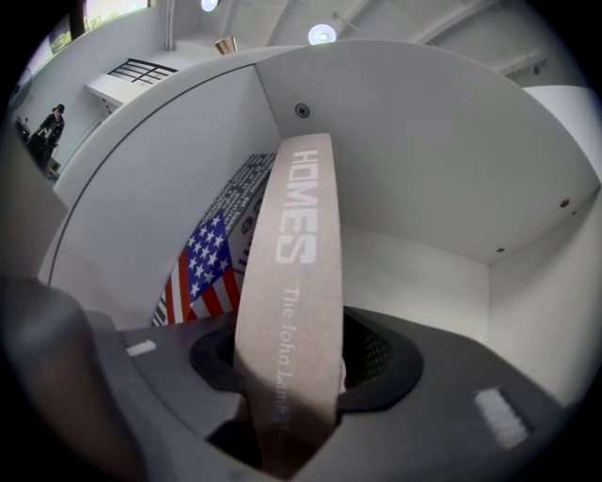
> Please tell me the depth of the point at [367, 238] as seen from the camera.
Roughly 8.6 inches
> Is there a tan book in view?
Yes
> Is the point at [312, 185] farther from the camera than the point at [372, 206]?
No
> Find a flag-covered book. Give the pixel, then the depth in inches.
[202, 268], 2.7 inches
